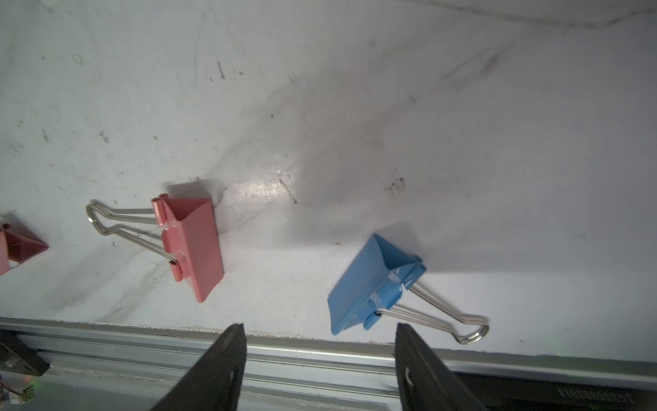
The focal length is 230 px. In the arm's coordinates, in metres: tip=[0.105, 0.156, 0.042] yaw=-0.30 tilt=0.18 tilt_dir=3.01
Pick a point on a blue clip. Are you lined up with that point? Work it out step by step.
Blue clip: pixel (370, 284)
Spot straight below the gripper: (332, 280)
Error right in the image ≈ 0.018 m
Error up in the image ≈ 0.013 m
Image right, in the arm's axes = (cos(yaw), sin(yaw)) = (cos(-0.30), sin(-0.30)) = (0.955, -0.296)
Image up, in the arm's axes = (-sin(yaw), cos(yaw)) = (0.296, 0.955)
Move = error right * image right + error up * image up = 0.018 * (0.955, -0.296) + 0.013 * (0.296, 0.955) = (0.021, 0.007) m
New position = tip + move = (0.105, 0.156) + (0.021, 0.007) = (0.126, 0.163) m
Distance to move = sqrt(0.021^2 + 0.007^2) = 0.022 m
Lined up (within 0.02 m)? 0.022 >= 0.02, so no
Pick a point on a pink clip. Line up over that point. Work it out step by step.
Pink clip: pixel (192, 241)
Spot straight below the gripper: (332, 280)
Error right in the image ≈ -0.064 m
Error up in the image ≈ 0.025 m
Image right, in the arm's axes = (cos(yaw), sin(yaw)) = (cos(-0.30), sin(-0.30)) = (0.955, -0.296)
Image up, in the arm's axes = (-sin(yaw), cos(yaw)) = (0.296, 0.955)
Move = error right * image right + error up * image up = -0.064 * (0.955, -0.296) + 0.025 * (0.296, 0.955) = (-0.054, 0.043) m
New position = tip + move = (0.105, 0.156) + (-0.054, 0.043) = (0.051, 0.199) m
Distance to move = sqrt((-0.054)^2 + 0.043^2) = 0.069 m
Already lined up (within 0.02 m)? 0.069 >= 0.02, so no
